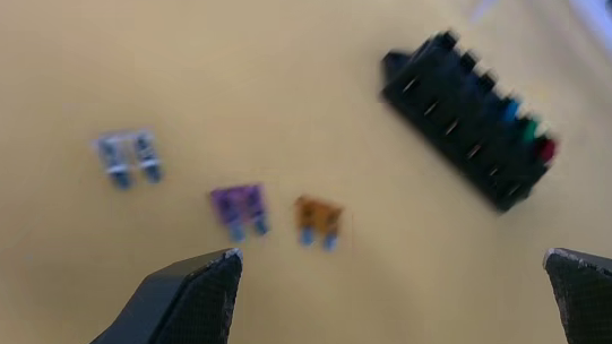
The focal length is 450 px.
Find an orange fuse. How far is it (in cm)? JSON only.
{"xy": [316, 216], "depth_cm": 18.0}
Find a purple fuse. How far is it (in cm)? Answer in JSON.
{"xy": [234, 211], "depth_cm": 16.0}
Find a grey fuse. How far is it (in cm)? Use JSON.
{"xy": [127, 157], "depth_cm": 15.1}
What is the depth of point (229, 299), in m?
0.094
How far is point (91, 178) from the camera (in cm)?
14.3
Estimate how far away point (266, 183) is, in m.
0.176
